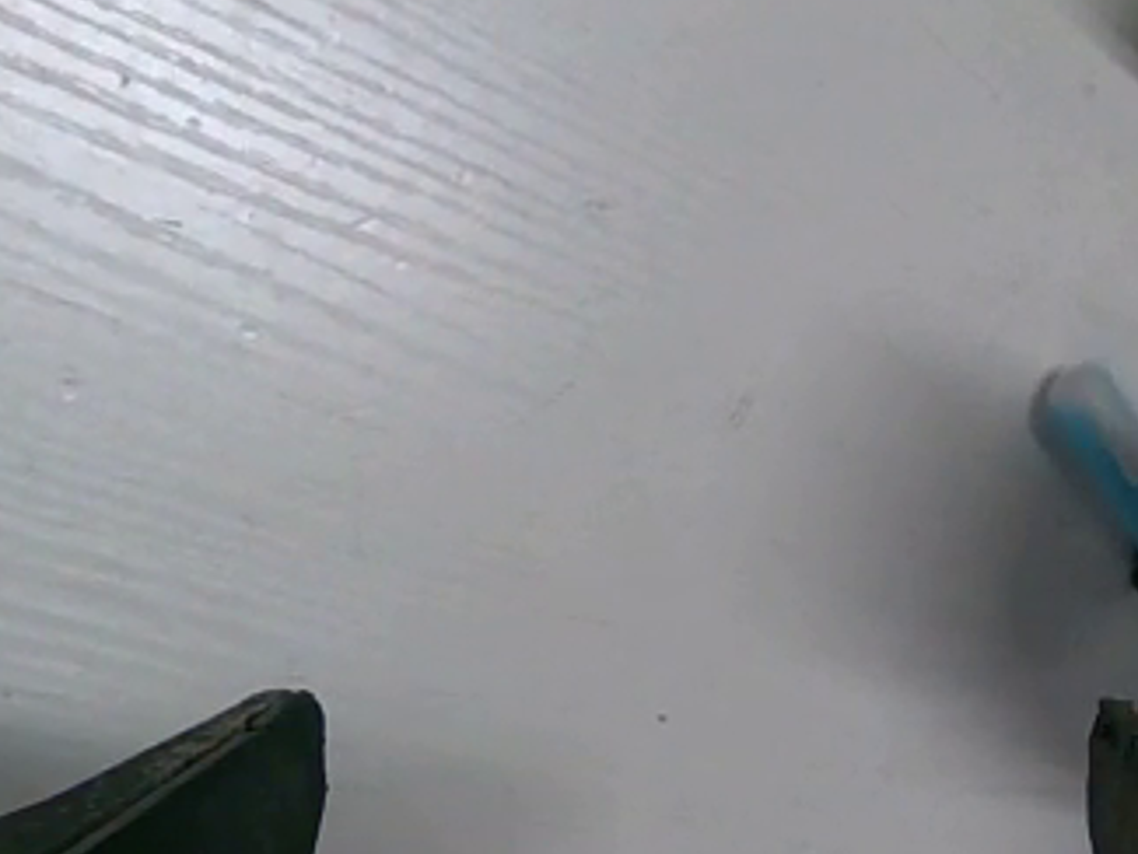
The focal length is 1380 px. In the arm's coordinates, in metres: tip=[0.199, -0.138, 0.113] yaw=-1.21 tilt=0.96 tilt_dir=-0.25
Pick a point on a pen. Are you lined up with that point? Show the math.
Pen: at (1104, 460)
Spot straight below the gripper: (334, 601)
Offset right in the image ~ 0.186 m
Offset up in the image ~ 0.017 m
Image right, in the arm's axes = (cos(yaw), sin(yaw)) = (cos(-1.21), sin(-1.21)) = (0.353, -0.936)
Image up, in the arm's axes = (-sin(yaw), cos(yaw)) = (0.936, 0.353)
Move = offset right * image right + offset up * image up = 0.186 * (0.353, -0.936) + 0.017 * (0.936, 0.353) = (0.082, -0.168) m
Goal = tip + move = (0.199, -0.138) + (0.082, -0.168) = (0.281, -0.306) m
Distance to move = sqrt(0.082**2 + (-0.168)**2) = 0.187 m
Lined up (within 0.02 m)? 0.187 >= 0.02, so no
